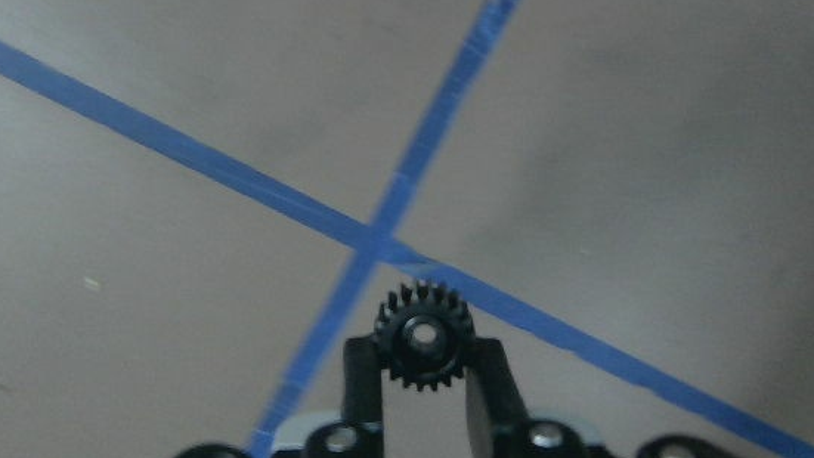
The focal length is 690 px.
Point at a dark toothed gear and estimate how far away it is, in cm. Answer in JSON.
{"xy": [423, 334], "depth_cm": 16.4}
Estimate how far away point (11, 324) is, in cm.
24.5
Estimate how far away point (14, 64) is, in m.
0.23
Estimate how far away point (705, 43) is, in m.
0.24
